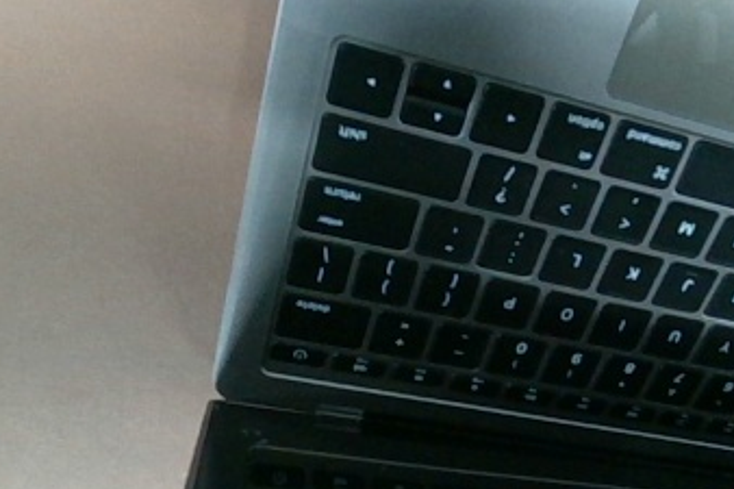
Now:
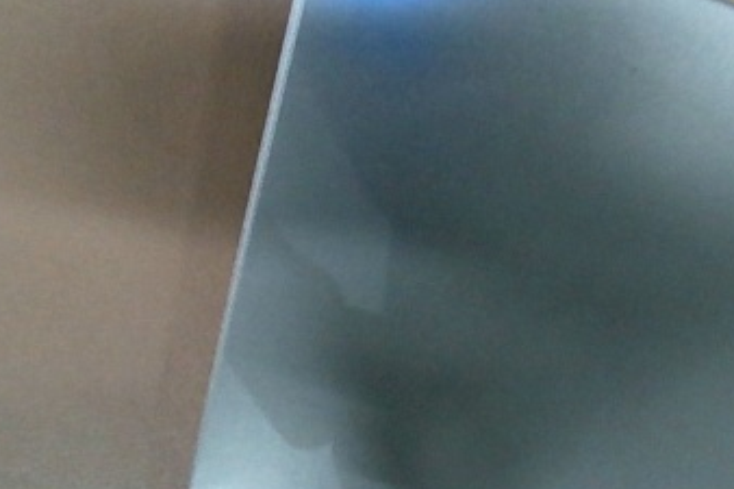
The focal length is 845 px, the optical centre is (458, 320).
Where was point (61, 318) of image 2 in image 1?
out of view
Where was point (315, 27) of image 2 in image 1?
out of view
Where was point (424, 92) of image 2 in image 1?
out of view
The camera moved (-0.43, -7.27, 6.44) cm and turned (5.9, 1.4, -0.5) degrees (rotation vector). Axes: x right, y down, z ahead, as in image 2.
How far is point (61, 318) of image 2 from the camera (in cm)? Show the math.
Same point in image 1: out of view, so can't triangulate
Depth ≈ 13.1 cm
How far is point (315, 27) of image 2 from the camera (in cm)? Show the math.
Same point in image 1: out of view, so can't triangulate
Depth ≈ 11.2 cm
